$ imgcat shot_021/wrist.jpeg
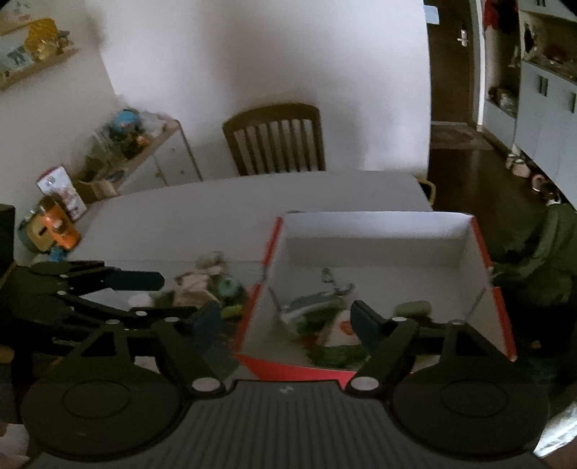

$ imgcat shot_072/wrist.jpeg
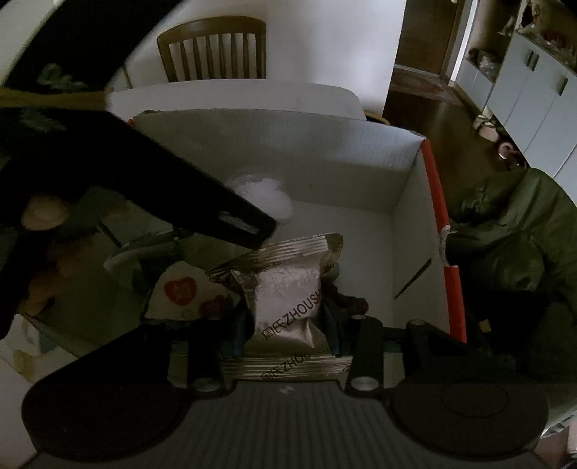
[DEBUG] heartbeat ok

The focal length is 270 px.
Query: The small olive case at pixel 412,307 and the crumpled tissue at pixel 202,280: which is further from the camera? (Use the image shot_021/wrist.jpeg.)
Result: The crumpled tissue.
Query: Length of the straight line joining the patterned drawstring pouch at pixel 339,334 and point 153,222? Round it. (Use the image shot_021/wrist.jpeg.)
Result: 56 centimeters.
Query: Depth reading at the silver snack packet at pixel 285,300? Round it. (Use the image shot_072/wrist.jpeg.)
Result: 11 centimeters.
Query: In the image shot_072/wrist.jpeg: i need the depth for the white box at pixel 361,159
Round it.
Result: 22 centimeters.
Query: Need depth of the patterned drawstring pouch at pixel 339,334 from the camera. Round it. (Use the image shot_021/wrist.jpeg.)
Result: 28 centimeters.
